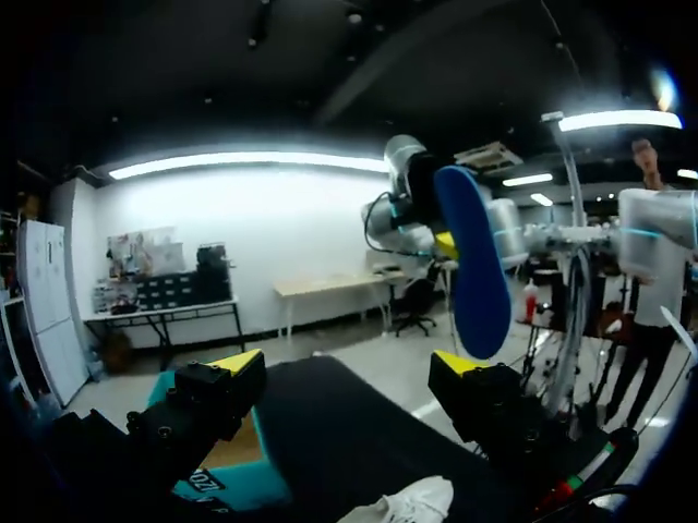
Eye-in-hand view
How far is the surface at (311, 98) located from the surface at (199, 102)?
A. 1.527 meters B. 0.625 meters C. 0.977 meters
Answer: A.
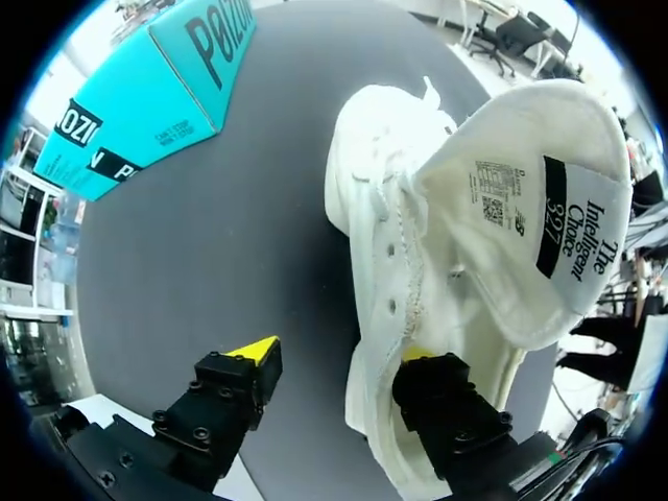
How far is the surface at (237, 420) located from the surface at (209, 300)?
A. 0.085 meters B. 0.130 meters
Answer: B.
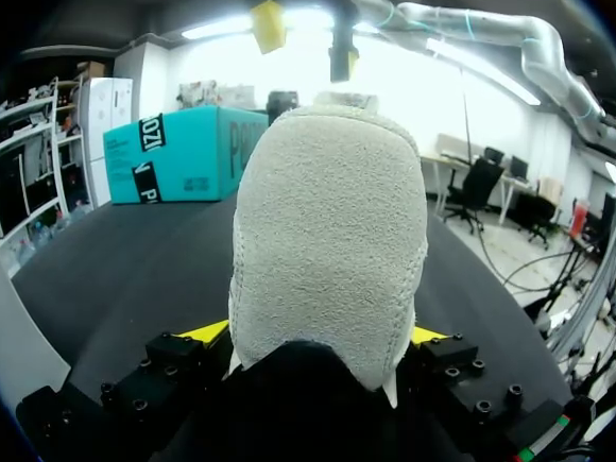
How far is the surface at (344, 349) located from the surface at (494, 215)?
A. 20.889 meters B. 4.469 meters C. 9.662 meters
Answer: B.
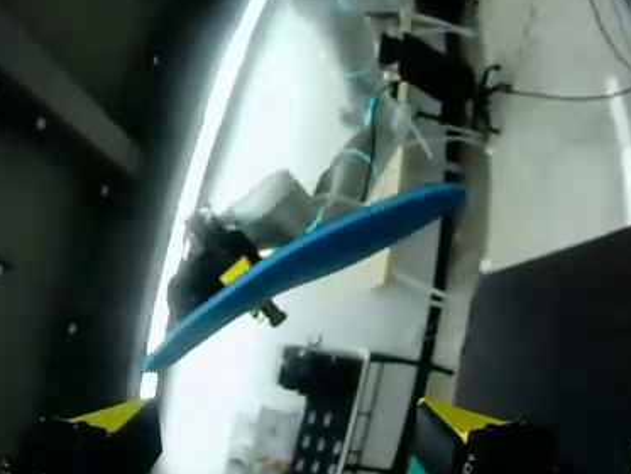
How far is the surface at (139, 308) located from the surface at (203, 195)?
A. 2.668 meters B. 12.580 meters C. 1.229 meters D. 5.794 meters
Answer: C.
